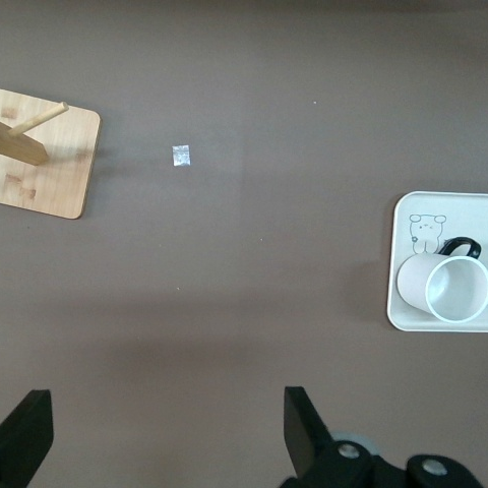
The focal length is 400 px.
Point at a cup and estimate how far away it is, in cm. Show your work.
Location: (450, 287)
Opposite edges: (435, 254), (457, 322)
Apparent size = √((457 - 435)² + (322 - 254)²) = 71 px
Actual size ≈ 10.0 cm
Distance = focal length × actual size / apparent size = 400 × 10.0 / 71 = 56.3 cm
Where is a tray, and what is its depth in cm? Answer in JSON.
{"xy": [428, 218], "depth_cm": 61.2}
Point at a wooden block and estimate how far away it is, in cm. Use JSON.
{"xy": [53, 188], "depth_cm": 57.2}
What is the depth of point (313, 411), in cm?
12.9
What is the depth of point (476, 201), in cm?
61.3
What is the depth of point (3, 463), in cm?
11.3
